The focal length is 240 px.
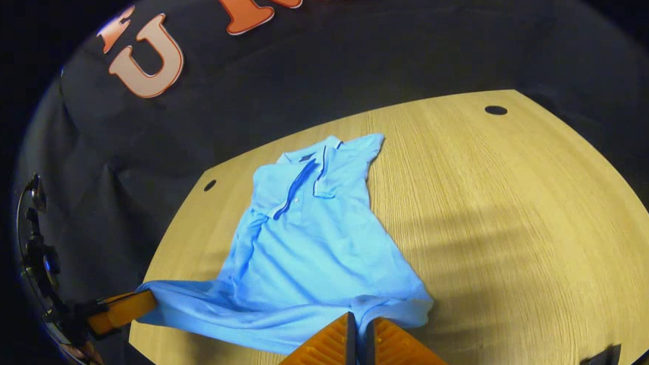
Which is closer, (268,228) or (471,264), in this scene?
(471,264)

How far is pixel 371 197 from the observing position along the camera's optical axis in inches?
13.43

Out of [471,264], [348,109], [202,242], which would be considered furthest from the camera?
[348,109]

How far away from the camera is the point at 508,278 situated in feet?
0.520

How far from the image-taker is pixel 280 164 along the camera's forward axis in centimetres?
54.4

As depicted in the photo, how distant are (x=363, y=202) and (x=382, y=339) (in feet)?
0.779

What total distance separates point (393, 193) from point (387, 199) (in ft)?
0.049

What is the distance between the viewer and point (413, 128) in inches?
18.30

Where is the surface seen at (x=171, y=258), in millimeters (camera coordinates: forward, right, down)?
(460, -384, 186)

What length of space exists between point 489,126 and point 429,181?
0.707 ft

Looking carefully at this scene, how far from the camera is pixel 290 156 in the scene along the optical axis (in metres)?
0.568

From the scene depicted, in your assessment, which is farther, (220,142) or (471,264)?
(220,142)

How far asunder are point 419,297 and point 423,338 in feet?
0.156

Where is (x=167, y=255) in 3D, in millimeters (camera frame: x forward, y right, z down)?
(484, -418, 188)

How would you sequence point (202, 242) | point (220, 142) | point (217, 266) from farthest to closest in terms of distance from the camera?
point (220, 142), point (202, 242), point (217, 266)

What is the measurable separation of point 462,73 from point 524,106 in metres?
0.176

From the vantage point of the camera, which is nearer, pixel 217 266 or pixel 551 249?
pixel 551 249

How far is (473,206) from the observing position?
0.250 m

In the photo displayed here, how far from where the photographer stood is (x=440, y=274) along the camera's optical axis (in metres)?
0.201

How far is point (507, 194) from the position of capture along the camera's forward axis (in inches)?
9.34

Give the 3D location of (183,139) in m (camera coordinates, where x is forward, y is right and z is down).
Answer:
(0.681, -0.474, -0.179)

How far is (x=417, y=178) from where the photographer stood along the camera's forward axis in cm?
33.3

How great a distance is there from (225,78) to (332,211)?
47.8 centimetres
